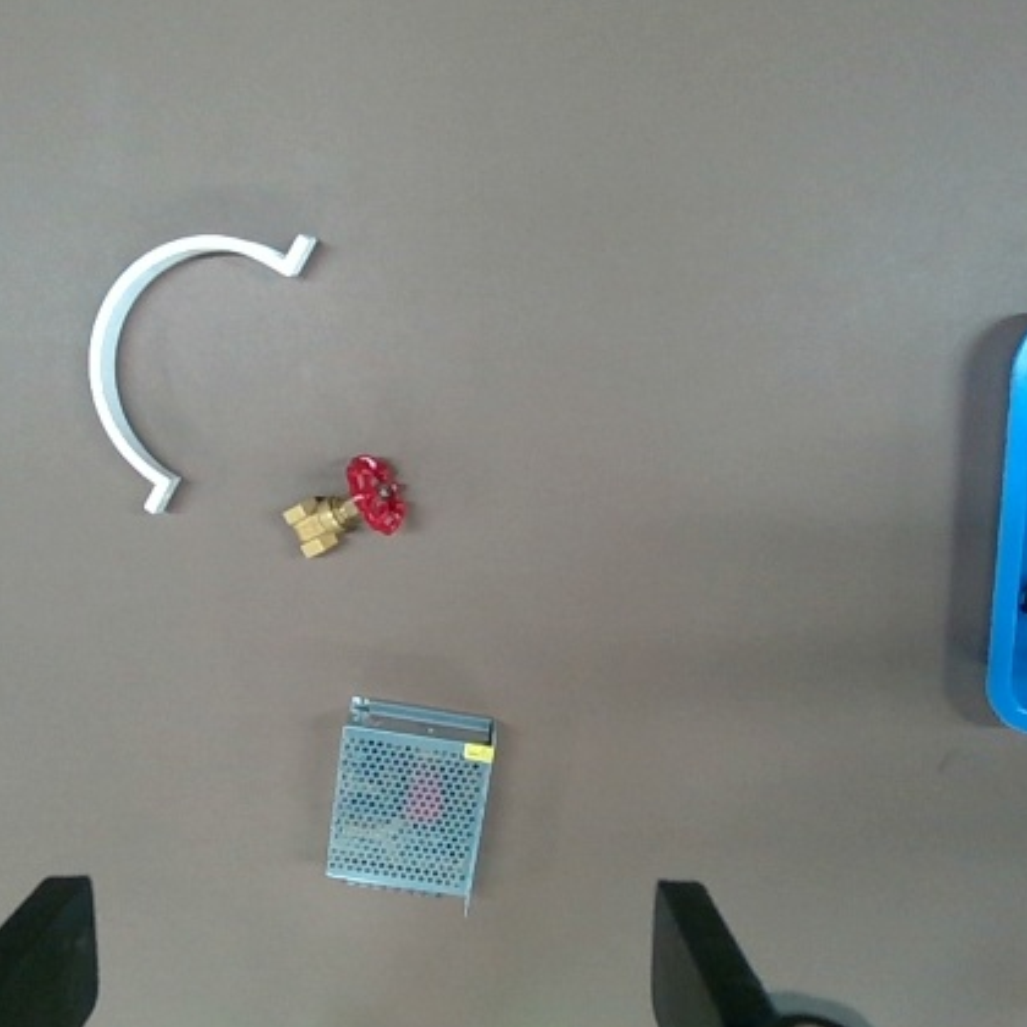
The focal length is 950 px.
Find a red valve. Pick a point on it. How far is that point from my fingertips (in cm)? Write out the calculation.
Where the fingertips would meet: pixel (373, 933), depth ≈ 16.4 cm
Red valve: pixel (372, 485), depth ≈ 57.9 cm
Ahead = object depth - fingertip depth = 57.9 - 16.4 = 41.5 cm
Right of the fingertips ≈ -2.7 cm
Down from the fingertips ≈ -11.7 cm
Total distance = √(ahead² + right² + down²) = √(41.5² + (-2.7)² + (-11.7)²) = 43.2 cm
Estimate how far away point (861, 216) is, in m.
0.569
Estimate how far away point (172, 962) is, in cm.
69.9
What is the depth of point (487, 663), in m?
0.639
